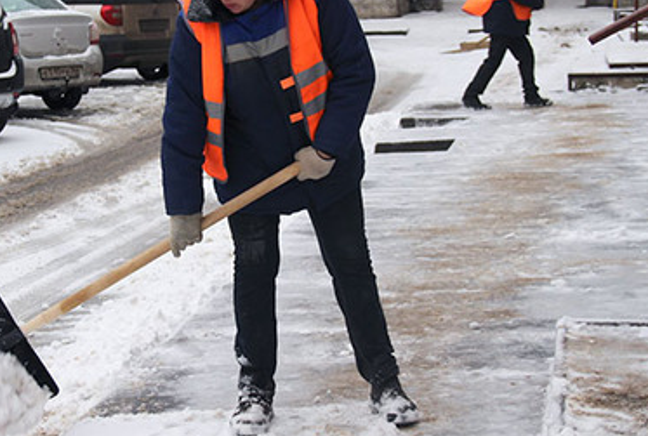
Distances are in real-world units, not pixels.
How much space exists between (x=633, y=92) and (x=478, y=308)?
893 centimetres

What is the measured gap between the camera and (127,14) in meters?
17.8

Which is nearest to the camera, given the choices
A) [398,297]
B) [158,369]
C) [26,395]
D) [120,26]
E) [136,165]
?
[26,395]

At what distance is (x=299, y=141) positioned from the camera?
4.55 meters

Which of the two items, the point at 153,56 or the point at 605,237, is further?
the point at 153,56

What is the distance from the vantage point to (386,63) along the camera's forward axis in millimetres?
20297

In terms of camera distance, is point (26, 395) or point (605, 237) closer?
point (26, 395)

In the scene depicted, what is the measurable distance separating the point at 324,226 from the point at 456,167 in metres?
5.68

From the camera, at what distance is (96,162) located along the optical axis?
1177 centimetres

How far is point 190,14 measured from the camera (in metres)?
4.41

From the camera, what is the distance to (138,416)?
15.9 feet

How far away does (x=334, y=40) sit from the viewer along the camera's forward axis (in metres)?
4.48

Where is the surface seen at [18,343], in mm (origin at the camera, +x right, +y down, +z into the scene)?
(-995, 408, 4486)

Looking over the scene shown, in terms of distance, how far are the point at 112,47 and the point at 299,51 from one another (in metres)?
13.6

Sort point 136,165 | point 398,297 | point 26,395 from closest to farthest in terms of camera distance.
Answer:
point 26,395
point 398,297
point 136,165

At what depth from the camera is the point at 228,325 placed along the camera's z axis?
6058mm

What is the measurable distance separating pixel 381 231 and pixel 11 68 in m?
6.07

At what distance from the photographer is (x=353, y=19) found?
4.55 meters

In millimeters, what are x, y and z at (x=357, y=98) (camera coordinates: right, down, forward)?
(106, -388, 4514)

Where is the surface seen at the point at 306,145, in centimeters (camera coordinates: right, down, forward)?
(-6, -24, 456)

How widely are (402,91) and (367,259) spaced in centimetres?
1179

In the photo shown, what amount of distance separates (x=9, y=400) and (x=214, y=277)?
2739mm

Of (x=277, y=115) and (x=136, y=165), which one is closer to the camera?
(x=277, y=115)
